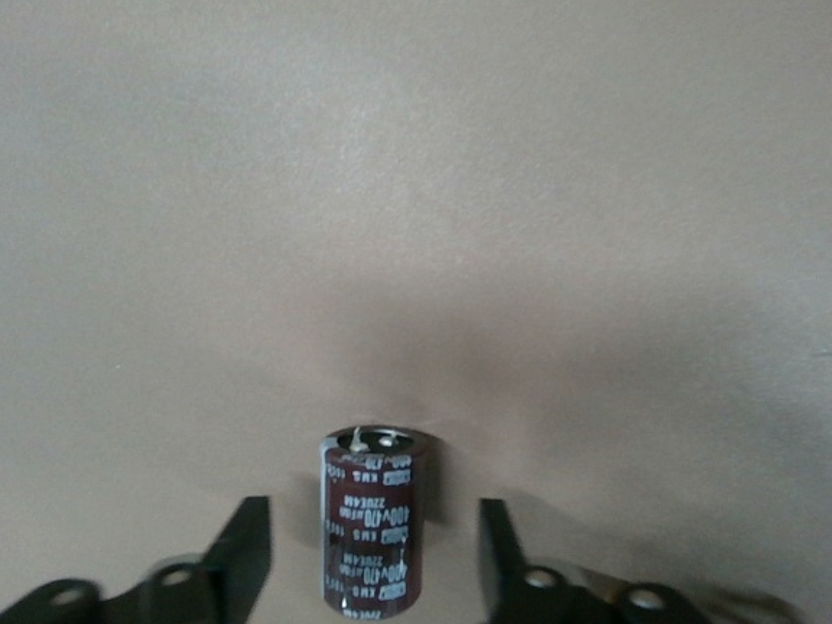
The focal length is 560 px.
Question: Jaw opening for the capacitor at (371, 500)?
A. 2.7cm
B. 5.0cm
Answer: A

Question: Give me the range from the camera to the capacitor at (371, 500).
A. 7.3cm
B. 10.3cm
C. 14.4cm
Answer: C

